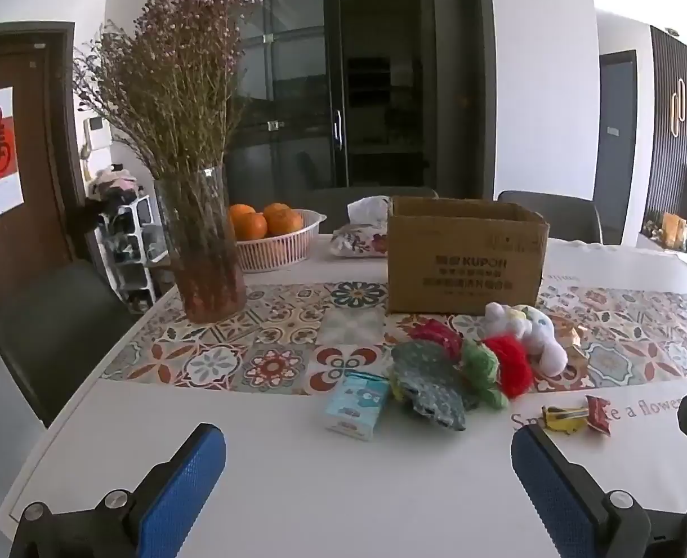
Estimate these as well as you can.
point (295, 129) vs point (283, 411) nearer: point (283, 411)
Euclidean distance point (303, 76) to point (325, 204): 1.1 m
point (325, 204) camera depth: 0.9 m
